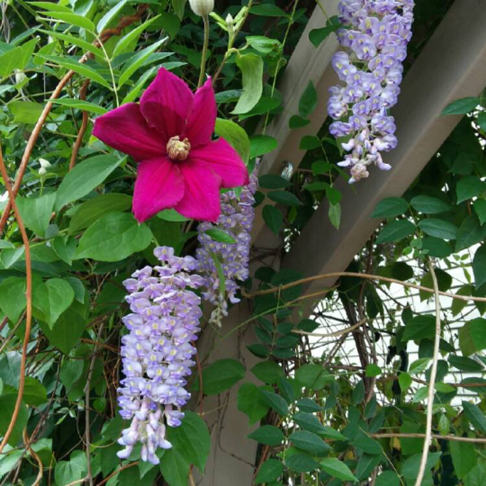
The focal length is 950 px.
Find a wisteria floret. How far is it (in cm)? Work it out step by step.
Location: (159, 350)
Edge pixels: (143, 459), (172, 249)
Span in the image = sqrt((172 - 143)**2 + (459 - 249)**2) = 212 px
Actual span ~ 19.2 cm
Depth = focal length * actual span / span in the image = 950 * 19.2 / 212 = 86.0 cm
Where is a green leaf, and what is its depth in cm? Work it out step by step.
Location: (113, 238)
Edge pixels: (78, 247), (149, 229)
Span in the image = sqrt((149 - 78)**2 + (247 - 229)**2) = 73 px
Actual span ~ 6.6 cm
Depth = focal length * actual span / span in the image = 950 * 6.6 / 73 = 85.9 cm
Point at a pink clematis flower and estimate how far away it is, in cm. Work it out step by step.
Location: (174, 150)
Edge pixels: (142, 95), (216, 219)
Span in the image = sqrt((216 - 142)**2 + (219 - 95)**2) = 144 px
Actual span ~ 12.7 cm
Depth = focal length * actual span / span in the image = 950 * 12.7 / 144 = 83.8 cm
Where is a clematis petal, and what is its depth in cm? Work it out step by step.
Location: (167, 104)
Edge pixels: (166, 69), (166, 142)
Span in the image = 142 - 69 = 73 px
Actual span ~ 6.4 cm
Depth = focal length * actual span / span in the image = 950 * 6.4 / 73 = 83.3 cm
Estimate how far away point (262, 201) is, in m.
1.21
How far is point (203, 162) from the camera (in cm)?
85.7
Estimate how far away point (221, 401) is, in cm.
125.9
